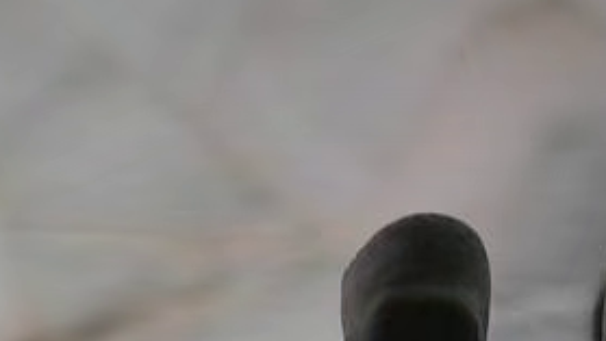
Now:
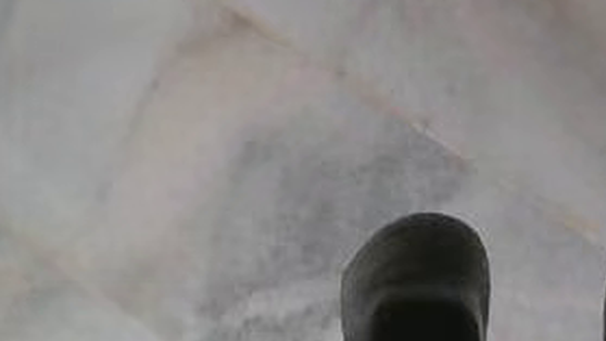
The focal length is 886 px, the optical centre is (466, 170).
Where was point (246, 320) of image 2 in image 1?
[537, 315]
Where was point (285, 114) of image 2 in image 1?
[599, 98]
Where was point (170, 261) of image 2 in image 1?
hidden
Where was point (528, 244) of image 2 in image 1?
out of view
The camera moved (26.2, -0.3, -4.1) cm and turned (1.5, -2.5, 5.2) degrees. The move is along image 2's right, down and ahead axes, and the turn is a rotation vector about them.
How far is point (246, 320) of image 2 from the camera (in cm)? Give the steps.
Same point in image 1: (537, 315)
Lens distortion: small
Without the rotation = (537, 315) rotated by (-1.5, 2.5, -5.2) degrees = (590, 331)
Shift in x = 590 - 246 = 344 px
Pixels from centre = 590 - 466 = 124 px
Depth = (focal length · move right - pixels from centre · move ahead) / shift = (886 · 26.2 - 124 · (-4.1)) / 344 = (23213.2 - (-508.4)) / 344 = 23721.6 / 344 = 69.0 cm
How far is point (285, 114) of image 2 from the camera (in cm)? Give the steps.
Same point in image 1: (599, 98)
Lens distortion: small
Without the rotation = (599, 98) rotated by (-1.5, 2.5, -5.2) degrees = (632, 107)
Shift in x = 632 - 285 = 347 px
Pixels from centre = 632 - 466 = 166 px
Depth = (focal length · move right - pixels from centre · move ahead) / shift = (886 · 26.2 - 166 · (-4.1)) / 347 = (23213.2 - (-680.6)) / 347 = 23893.8 / 347 = 68.9 cm
